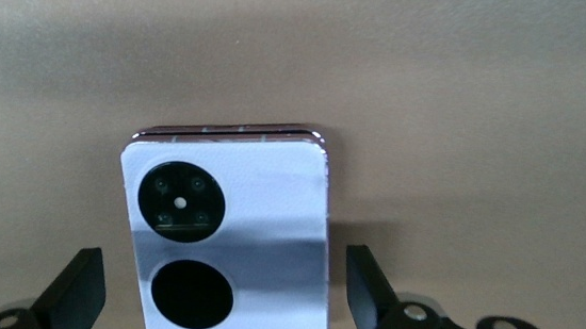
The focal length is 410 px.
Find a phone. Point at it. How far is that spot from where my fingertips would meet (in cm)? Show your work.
Where the fingertips would meet: at (225, 253), depth ≈ 16.4 cm
Phone: at (227, 200), depth ≈ 13.9 cm
Forward = object depth - fingertip depth = 13.9 - 16.4 = -2.5 cm
Right of the fingertips ≈ 0.2 cm
Down from the fingertips ≈ -2.7 cm
Distance = sqrt(forward^2 + right^2 + down^2) = sqrt((-2.5)^2 + 0.2^2 + (-2.7)^2) = 3.7 cm
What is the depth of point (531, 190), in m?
0.145
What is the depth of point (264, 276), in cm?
14.5
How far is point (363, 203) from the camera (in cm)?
15.3
